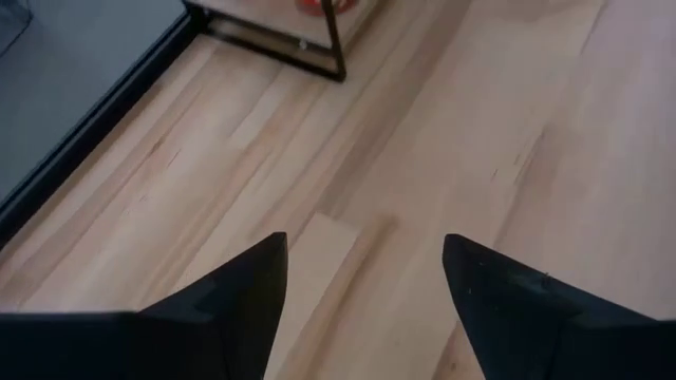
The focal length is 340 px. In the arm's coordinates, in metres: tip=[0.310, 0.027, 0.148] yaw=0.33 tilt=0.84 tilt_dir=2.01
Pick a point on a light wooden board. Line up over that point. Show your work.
Light wooden board: pixel (287, 20)
Where the gripper would land: (383, 321)
Gap right in the picture ≈ -0.074 m
Gap up in the picture ≈ 0.269 m
Picture right, in the arm's axes = (cos(yaw), sin(yaw)) = (cos(0.33), sin(0.33)) = (0.946, 0.324)
Picture up, in the arm's axes = (-sin(yaw), cos(yaw)) = (-0.324, 0.946)
Move = gap right × picture right + gap up × picture up = -0.074 × (0.946, 0.324) + 0.269 × (-0.324, 0.946) = (-0.157, 0.230) m
Goal = tip + move = (0.310, 0.027) + (-0.157, 0.230) = (0.153, 0.257) m
Distance to move = √((-0.157)² + 0.230²) = 0.278 m
Already lined up (within 0.02 m)? 0.278 ≥ 0.02, so no
